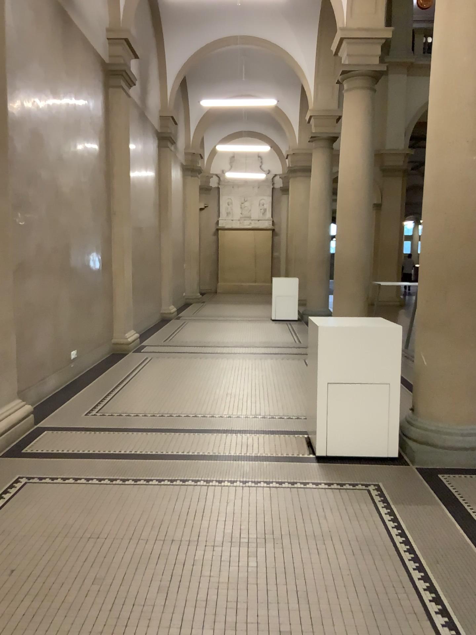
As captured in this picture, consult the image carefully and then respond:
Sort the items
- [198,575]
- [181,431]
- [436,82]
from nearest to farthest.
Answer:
[198,575], [436,82], [181,431]

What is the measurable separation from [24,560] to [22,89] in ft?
12.3

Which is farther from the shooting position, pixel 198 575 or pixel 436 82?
pixel 436 82

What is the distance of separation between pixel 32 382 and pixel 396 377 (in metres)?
3.11

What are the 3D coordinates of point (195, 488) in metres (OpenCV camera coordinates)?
(-0.27, 1.10, 3.38)

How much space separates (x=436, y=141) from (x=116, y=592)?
11.3 ft

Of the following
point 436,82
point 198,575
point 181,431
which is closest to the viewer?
point 198,575

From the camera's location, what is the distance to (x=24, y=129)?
456 cm

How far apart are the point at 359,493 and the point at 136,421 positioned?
2.16 meters

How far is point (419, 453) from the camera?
3.91m

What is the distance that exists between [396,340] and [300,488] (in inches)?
50.2

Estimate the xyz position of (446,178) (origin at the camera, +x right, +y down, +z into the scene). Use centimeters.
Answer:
(146, -97, 374)

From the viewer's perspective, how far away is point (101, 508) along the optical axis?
122 inches

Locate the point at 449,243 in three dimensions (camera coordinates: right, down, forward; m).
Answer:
(1.50, -0.52, 3.78)

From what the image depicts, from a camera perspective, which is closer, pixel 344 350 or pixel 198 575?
pixel 198 575

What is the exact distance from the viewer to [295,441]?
14.0ft

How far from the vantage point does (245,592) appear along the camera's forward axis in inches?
92.4

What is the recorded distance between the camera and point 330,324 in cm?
386

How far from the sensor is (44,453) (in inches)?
154

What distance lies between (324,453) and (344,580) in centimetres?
151

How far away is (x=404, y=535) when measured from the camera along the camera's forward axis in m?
2.82

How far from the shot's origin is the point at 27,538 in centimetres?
278
